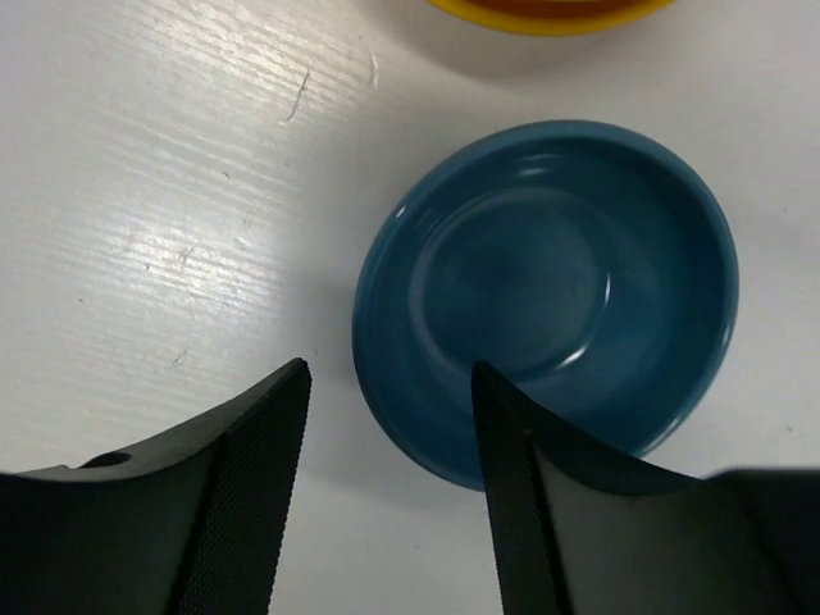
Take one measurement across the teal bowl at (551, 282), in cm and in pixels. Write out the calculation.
Physical span ≈ 11.4 cm
Edge pixels: (351, 340), (736, 257)
Span in pixels = √((736 - 351)² + (340 - 257)²) = 394 px
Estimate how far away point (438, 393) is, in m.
0.182
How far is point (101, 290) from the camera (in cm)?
17.0
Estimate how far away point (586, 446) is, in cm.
8.4
